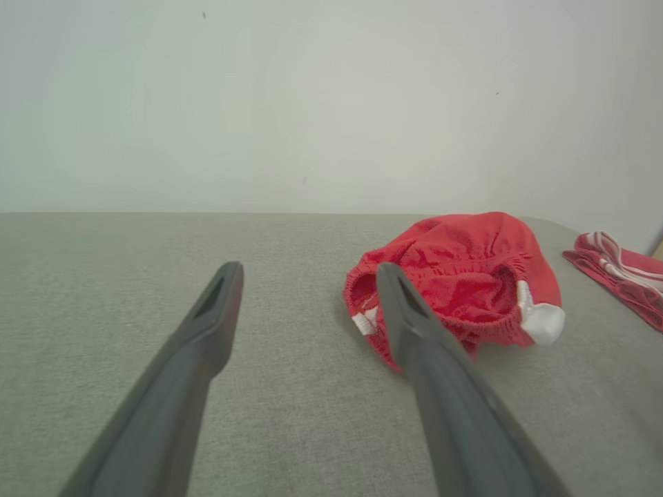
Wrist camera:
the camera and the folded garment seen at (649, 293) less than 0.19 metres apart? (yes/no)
No.
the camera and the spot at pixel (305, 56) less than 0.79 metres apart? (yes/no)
Yes.
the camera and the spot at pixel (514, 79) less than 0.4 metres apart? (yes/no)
No.
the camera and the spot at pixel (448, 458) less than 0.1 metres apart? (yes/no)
Yes.
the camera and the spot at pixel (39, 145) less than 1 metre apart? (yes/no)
Yes.
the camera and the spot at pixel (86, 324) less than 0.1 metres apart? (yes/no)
No.
